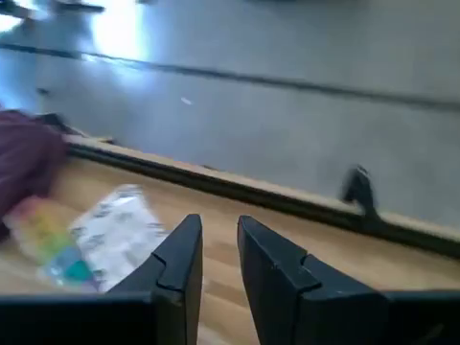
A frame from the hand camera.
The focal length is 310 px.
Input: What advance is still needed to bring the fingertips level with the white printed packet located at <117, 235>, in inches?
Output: Approximately 10.2 inches.
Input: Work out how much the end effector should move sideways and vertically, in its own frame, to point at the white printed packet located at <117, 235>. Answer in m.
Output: Move 0.115 metres left and 0.165 metres down.
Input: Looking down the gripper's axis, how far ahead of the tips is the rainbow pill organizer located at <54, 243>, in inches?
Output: 10.9 inches in the pointing direction.
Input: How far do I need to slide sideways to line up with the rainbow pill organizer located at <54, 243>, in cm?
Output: Close to 21.1 centimetres left.
